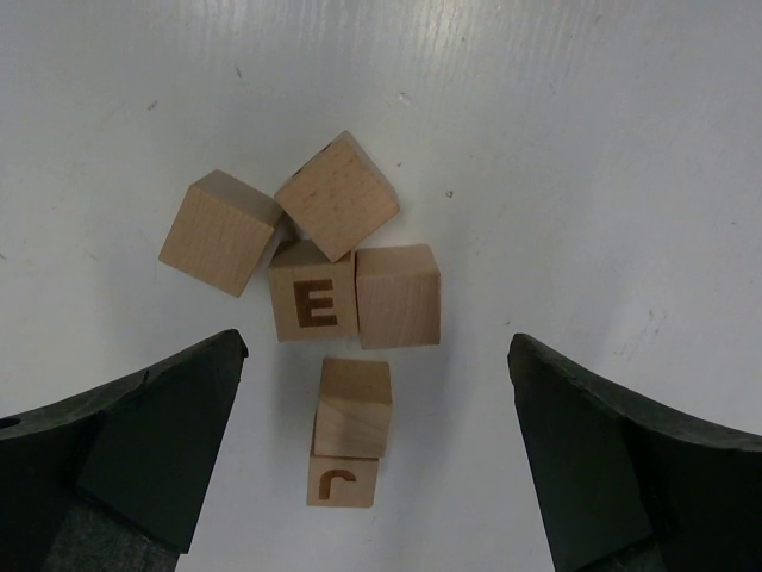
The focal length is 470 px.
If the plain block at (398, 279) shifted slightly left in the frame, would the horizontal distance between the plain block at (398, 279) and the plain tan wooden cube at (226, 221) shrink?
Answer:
yes
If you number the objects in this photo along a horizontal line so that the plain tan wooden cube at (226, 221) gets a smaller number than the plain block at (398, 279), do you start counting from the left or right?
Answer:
left
